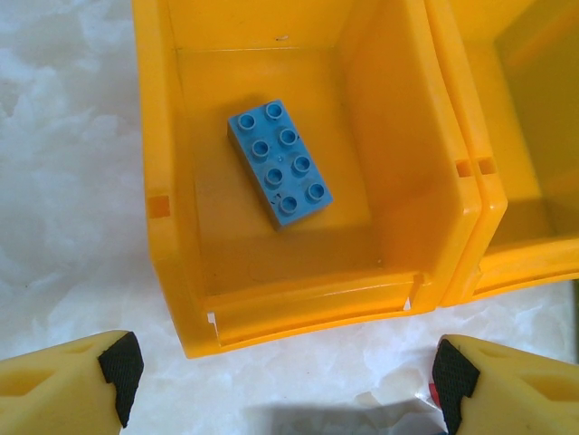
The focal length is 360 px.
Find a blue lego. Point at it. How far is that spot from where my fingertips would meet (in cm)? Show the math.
Where the fingertips would meet: pixel (286, 350), depth ~ 9.4 cm
Blue lego: pixel (279, 163), depth ~ 18.7 cm
Forward = object depth - fingertip depth = 18.7 - 9.4 = 9.3 cm
Right of the fingertips ~ -0.3 cm
Down from the fingertips ~ -6.4 cm
Total distance = sqrt(forward**2 + right**2 + down**2) = sqrt(9.3**2 + (-0.3)**2 + (-6.4)**2) = 11.3 cm
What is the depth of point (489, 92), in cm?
24.3
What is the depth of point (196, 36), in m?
0.200
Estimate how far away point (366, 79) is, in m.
0.193
